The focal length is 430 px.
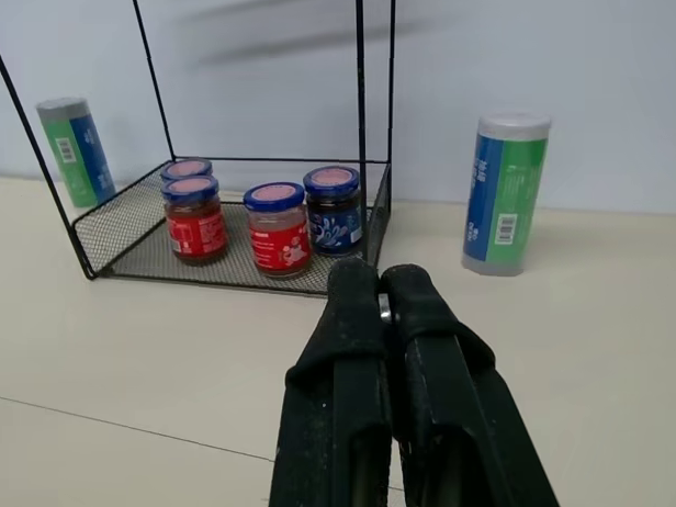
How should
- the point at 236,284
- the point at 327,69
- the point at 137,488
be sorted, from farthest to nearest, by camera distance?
1. the point at 327,69
2. the point at 236,284
3. the point at 137,488

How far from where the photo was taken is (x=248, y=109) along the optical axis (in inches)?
21.75

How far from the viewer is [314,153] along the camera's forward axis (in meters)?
0.556

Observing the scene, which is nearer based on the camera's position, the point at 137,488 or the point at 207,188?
the point at 137,488

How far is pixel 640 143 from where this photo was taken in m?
0.463

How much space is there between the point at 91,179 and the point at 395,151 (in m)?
0.395

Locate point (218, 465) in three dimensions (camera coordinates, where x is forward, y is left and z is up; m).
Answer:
(0.259, 0.072, -0.128)

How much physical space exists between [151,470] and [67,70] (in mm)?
586

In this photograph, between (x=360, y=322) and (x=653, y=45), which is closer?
(x=360, y=322)

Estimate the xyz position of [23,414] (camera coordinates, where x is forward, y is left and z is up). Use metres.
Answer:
(0.300, 0.221, -0.113)

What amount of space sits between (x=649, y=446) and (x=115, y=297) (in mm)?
436

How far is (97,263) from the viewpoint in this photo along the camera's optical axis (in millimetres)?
461

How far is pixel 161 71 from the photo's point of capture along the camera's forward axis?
1.838ft

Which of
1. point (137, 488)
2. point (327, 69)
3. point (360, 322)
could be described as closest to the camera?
point (360, 322)

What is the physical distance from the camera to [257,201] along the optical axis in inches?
15.34

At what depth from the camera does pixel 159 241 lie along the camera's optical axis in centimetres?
50.2

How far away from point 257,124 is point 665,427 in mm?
504

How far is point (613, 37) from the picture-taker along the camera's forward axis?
1.385ft

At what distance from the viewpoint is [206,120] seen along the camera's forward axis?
57.6 centimetres

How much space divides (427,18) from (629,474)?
42.8 cm

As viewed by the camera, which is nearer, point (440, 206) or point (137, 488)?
point (137, 488)

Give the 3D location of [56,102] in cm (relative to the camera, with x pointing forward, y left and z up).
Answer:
(52.8, 34.9, 18.8)

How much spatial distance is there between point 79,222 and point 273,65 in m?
0.281
